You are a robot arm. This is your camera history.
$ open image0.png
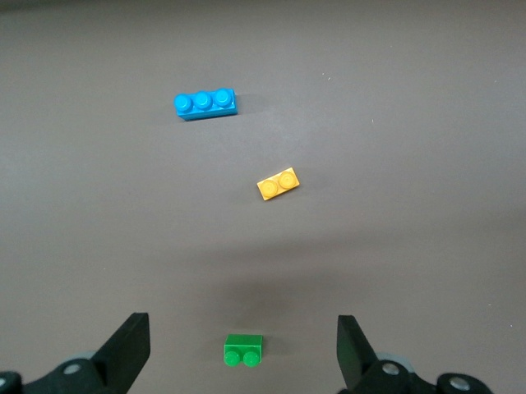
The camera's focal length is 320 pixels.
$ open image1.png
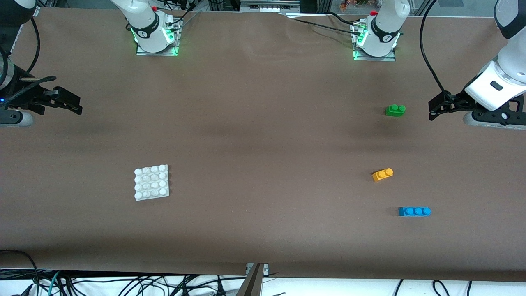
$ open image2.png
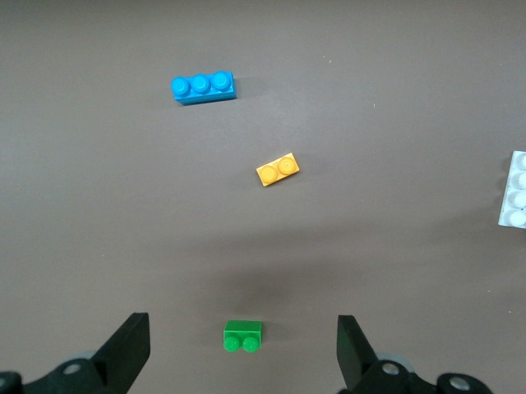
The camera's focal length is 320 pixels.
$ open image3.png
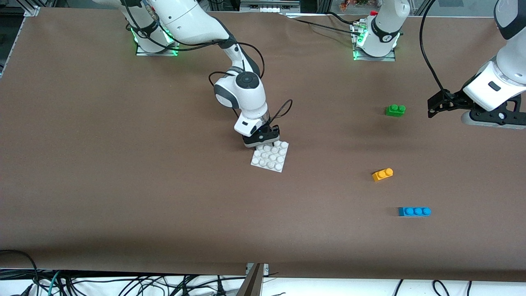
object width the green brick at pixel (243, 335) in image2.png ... 2.5 in
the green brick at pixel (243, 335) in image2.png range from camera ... 20.8 in
